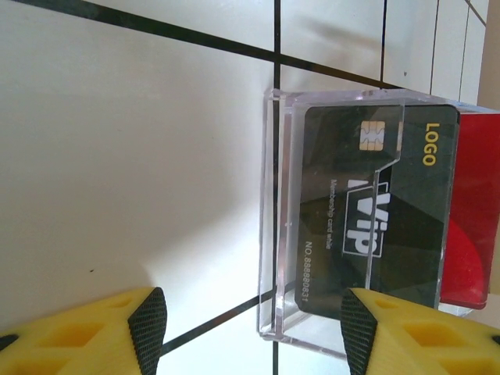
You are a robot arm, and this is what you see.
Which way, right or left in the camera's view, would the red card at (469,226) move if kicked on the side turned toward the dark card at (375,212)?
Answer: right
If the gripper drifted off the dark card at (375,212) and ended up over the red card at (469,226), which way did it drift, left or right?
Answer: right
